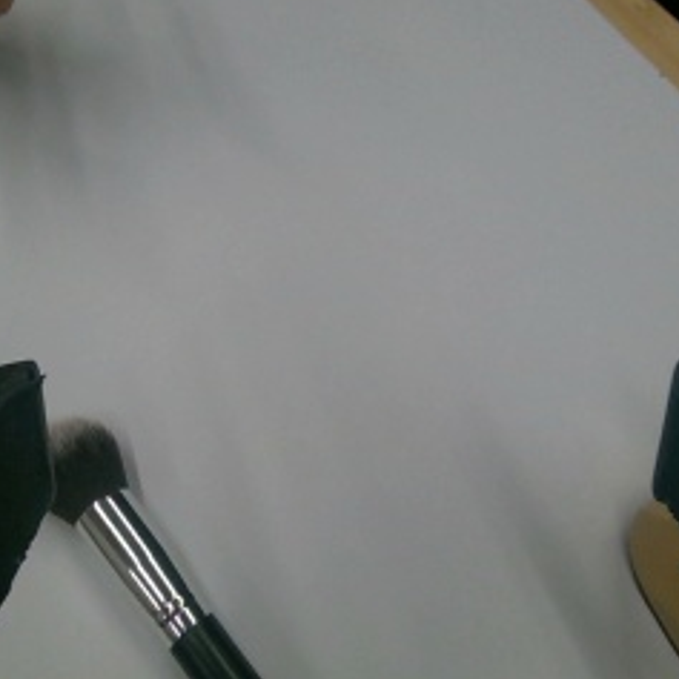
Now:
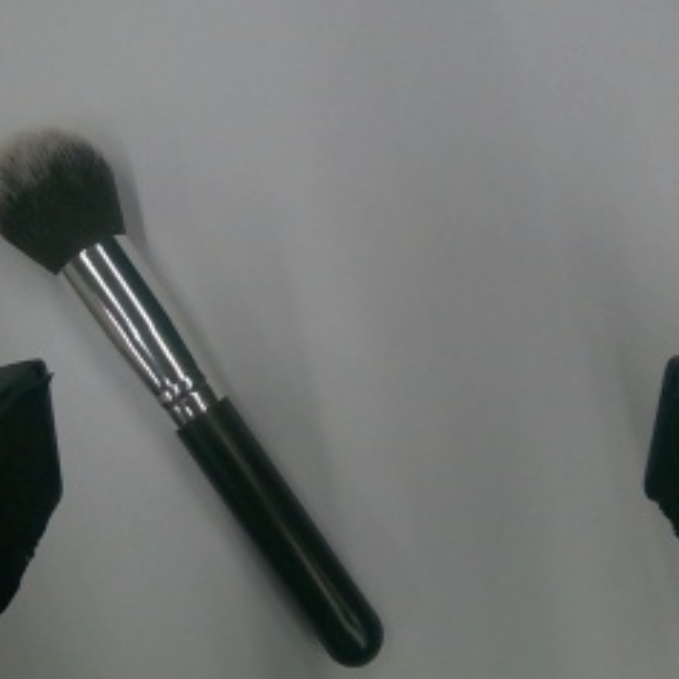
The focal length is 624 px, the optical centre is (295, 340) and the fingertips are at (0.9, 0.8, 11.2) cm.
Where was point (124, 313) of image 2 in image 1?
[128, 548]
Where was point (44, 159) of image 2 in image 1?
[73, 436]
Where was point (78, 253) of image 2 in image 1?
[92, 503]
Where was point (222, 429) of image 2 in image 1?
[209, 637]
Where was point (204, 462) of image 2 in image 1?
[195, 673]
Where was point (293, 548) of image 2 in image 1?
out of view
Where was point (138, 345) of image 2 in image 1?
[140, 574]
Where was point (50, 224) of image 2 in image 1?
[74, 484]
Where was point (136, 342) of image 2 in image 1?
[138, 571]
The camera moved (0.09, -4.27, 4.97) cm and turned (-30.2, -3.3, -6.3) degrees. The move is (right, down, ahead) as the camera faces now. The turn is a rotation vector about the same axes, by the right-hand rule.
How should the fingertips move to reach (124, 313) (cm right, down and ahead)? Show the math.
Match in image 1: (128, 548)
Lens distortion: small
Without the rotation = (128, 548) rotated by (30.2, 3.3, 6.3) degrees = (167, 193)
Parallax in y = 193 - 313 = -120 px
Pixels from centre = 193 - 340 = -147 px
Depth = (focal length × move down - pixels from centre × move ahead) / parallax = (624 × (-4.27) - (-147) × 4.97) / (-120) = (-2664.48 - (-730.59)) / (-120) = -1933.89 / (-120) = 16.1 cm
Right of the camera = (x - centre x) × depth / focal length = (124 - 295) × 16.1 / 624 = -4.4 cm
Down from the camera = (y - centre y) × depth / focal length = (313 - 340) × 16.1 / 624 = -0.7 cm
Offset = (right, down, depth) - fingertips = (-4.4, -0.7, 16.1) - (0.9, 0.8, 11.2) = (-5.3, -1.5, 4.9) cm
Between the fingers? no
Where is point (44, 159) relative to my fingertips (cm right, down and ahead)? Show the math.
Match in image 1: (73, 436)
Lens distortion: small
Without the rotation = (73, 436) rotated by (30.2, 3.3, 6.3) degrees = (109, 71)
Parallax in y = 71 - 159 = -88 px
Pixels from centre = 71 - 340 = -269 px
Depth = (focal length × move down - pixels from centre × move ahead) / parallax = (624 × (-4.27) - (-269) × 4.97) / (-88) = (-2664.48 - (-1336.93)) / (-88) = -1327.55 / (-88) = 15.1 cm
Right of the camera = (x - centre x) × depth / focal length = (44 - 295) × 15.1 / 624 = -6.1 cm
Down from the camera = (y - centre y) × depth / focal length = (159 - 340) × 15.1 / 624 = -4.4 cm
Offset = (right, down, depth) - fingertips = (-6.1, -4.4, 15.1) - (0.9, 0.8, 11.2) = (-7.0, -5.2, 3.9) cm
Between the fingers? no
